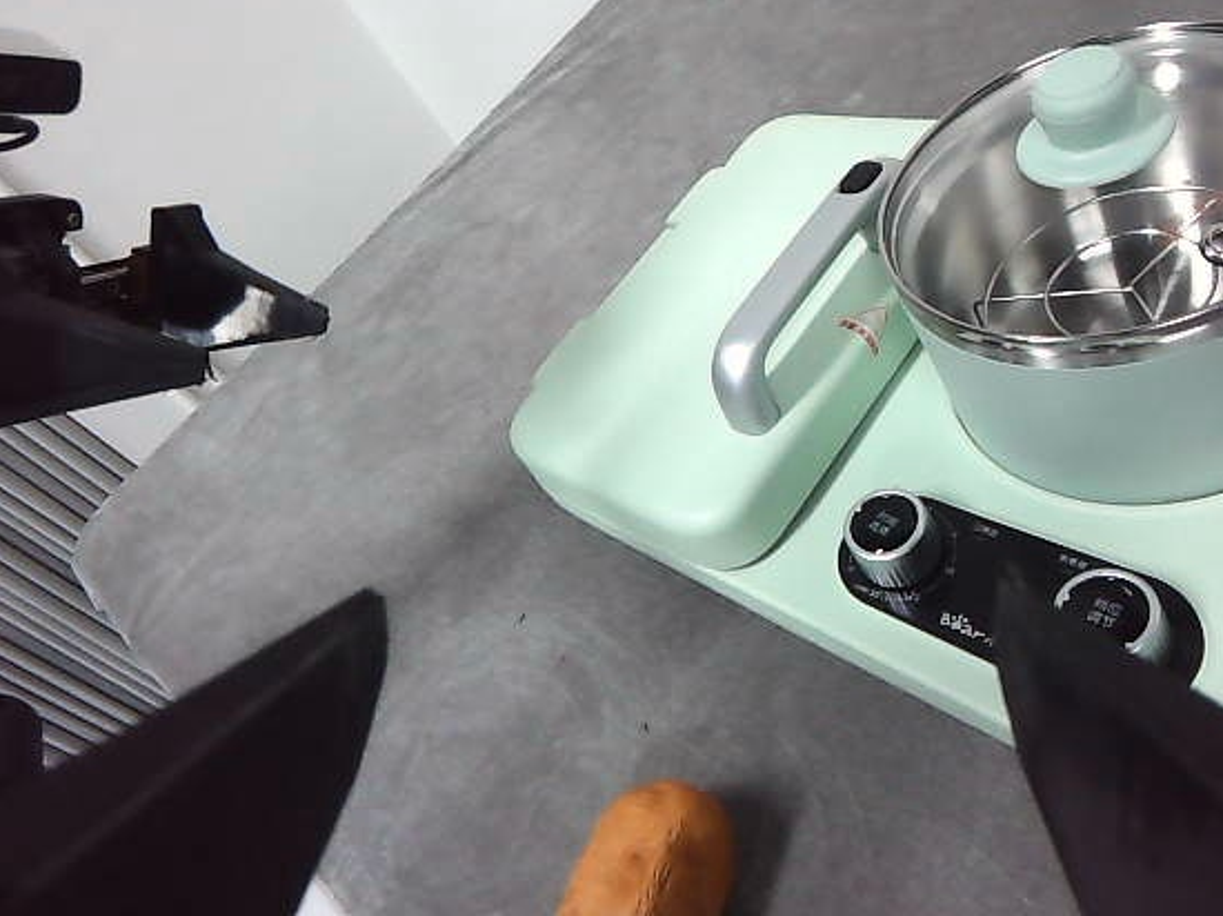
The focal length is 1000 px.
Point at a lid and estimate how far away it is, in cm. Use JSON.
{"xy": [1144, 187], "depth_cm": 32.9}
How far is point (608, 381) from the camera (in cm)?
48.7
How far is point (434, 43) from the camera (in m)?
1.416
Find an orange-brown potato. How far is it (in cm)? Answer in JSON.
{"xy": [659, 859], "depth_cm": 36.4}
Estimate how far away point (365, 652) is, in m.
0.115
